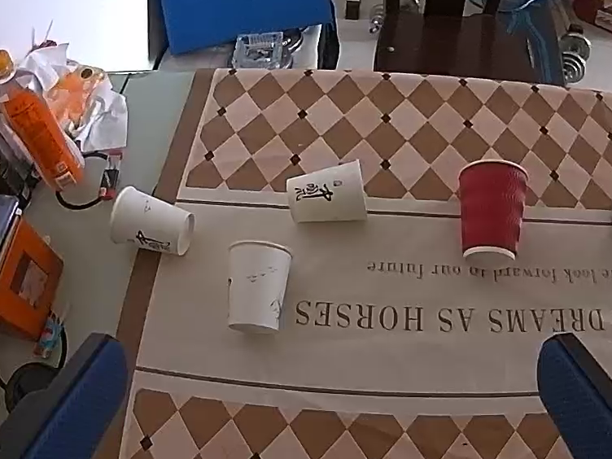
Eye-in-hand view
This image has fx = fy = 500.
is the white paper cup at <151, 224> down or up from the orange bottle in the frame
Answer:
down
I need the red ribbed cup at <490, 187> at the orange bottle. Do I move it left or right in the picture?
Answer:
left
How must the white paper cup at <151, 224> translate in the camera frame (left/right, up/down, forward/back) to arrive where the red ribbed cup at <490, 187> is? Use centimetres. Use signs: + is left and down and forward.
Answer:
-39.2, -4.3, -0.1
